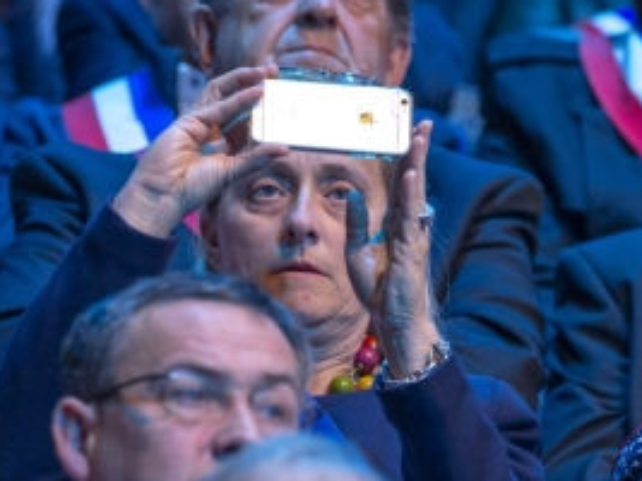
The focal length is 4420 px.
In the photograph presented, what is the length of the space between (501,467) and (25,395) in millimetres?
535

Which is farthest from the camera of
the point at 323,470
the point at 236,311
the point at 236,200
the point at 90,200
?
the point at 90,200

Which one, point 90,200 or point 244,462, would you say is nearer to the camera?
point 244,462

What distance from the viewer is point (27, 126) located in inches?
320

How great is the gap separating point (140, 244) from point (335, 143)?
1.11ft

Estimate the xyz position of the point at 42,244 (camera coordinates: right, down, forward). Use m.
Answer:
(-0.42, 0.01, 6.62)

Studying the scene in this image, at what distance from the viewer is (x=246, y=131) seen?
5347mm

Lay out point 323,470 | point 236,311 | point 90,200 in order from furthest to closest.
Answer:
point 90,200
point 236,311
point 323,470

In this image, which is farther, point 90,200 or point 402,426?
point 90,200

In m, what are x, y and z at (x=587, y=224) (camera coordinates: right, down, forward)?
(0.46, -0.03, 7.59)

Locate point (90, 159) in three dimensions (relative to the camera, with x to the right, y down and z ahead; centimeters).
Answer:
(-35, -12, 679)

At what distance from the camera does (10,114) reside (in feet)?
26.6

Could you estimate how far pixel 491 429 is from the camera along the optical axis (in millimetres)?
4880

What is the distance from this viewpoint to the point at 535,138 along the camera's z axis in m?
7.78

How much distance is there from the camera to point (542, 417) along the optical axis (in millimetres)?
6447

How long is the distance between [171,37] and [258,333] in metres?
3.68

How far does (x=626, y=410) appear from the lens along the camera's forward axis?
21.0ft

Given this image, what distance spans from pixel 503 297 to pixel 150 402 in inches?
82.2

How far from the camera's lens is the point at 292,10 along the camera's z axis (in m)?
6.58

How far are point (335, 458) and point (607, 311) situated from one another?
272 centimetres

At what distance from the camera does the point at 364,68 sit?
6.55 meters

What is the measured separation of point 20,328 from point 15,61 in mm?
4711

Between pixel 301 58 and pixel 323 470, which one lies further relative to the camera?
pixel 301 58
